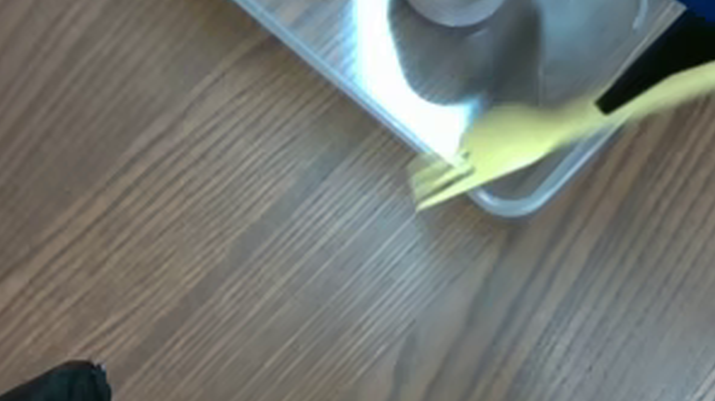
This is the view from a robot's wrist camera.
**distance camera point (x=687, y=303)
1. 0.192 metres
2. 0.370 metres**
2. 0.370 metres

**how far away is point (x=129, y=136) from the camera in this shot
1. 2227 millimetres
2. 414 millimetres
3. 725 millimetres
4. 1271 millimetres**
2. 414 millimetres

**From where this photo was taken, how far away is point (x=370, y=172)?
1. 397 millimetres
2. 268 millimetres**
1. 397 millimetres

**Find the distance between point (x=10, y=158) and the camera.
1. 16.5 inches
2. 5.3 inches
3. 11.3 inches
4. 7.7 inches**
1. 16.5 inches

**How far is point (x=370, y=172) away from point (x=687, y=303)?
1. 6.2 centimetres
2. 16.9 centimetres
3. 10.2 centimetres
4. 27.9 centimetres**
2. 16.9 centimetres

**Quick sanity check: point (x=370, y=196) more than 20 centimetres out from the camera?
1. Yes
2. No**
1. Yes

